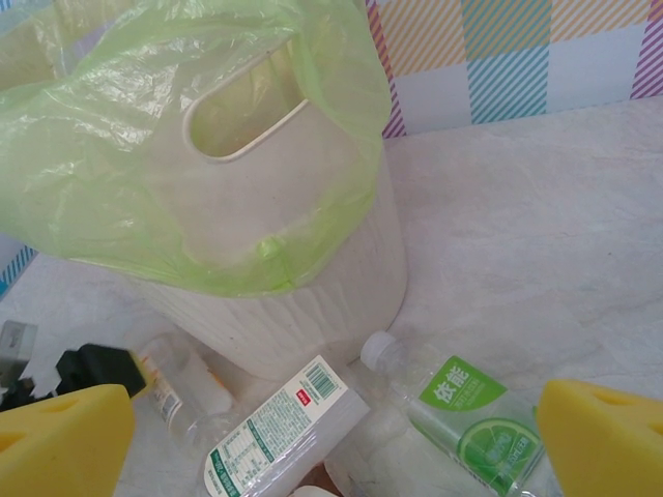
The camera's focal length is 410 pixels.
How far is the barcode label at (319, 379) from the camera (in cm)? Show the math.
True size ≈ 2.4 cm
Opposite edges: (311, 368), (331, 393)
Size in pixels = sqrt((331 - 311)^2 + (393 - 368)^2) = 32 px
Depth = focal length * true size / size in pixels = 410 * 2.4 / 32 = 30.8 cm
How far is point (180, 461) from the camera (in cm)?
36.3
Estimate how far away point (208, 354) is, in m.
0.430
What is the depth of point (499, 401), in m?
0.256
